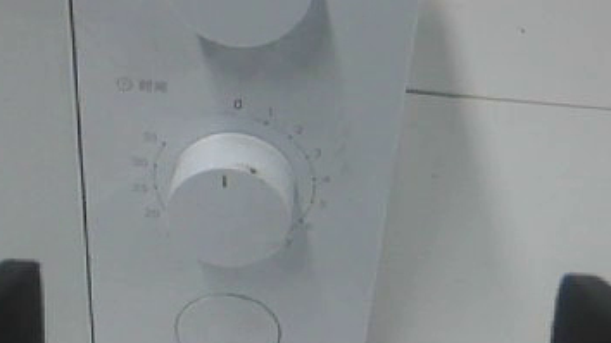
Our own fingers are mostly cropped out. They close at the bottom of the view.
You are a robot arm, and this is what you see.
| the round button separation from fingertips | 0.179 meters |
